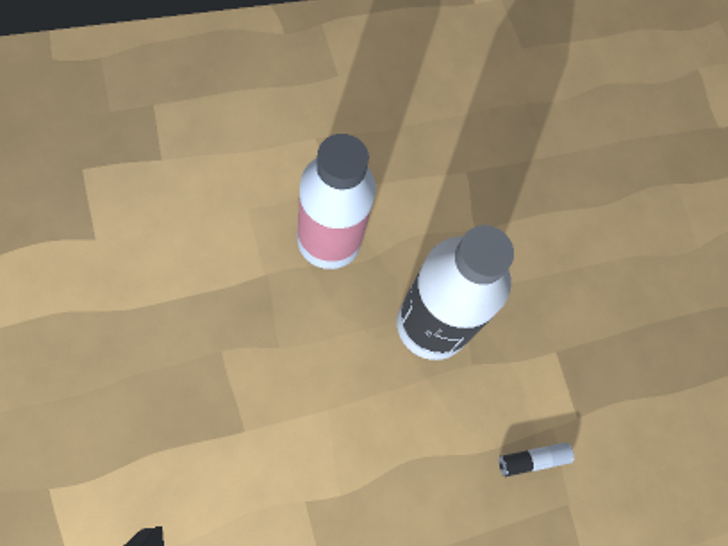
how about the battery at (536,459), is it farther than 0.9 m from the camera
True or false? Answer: false
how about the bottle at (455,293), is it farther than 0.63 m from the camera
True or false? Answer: false
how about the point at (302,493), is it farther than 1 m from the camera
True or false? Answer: false
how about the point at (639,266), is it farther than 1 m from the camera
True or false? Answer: false
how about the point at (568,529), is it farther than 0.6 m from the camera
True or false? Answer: false
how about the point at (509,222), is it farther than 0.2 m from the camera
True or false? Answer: true
